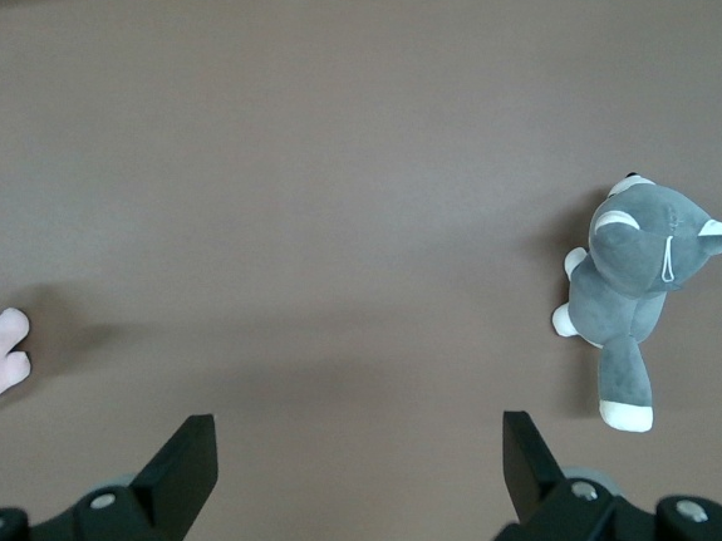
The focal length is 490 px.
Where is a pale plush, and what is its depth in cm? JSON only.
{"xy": [653, 236], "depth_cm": 46.7}
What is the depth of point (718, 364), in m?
0.618
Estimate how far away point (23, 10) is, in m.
0.623
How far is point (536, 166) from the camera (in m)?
0.619
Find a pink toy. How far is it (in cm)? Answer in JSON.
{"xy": [8, 368], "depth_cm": 59.1}
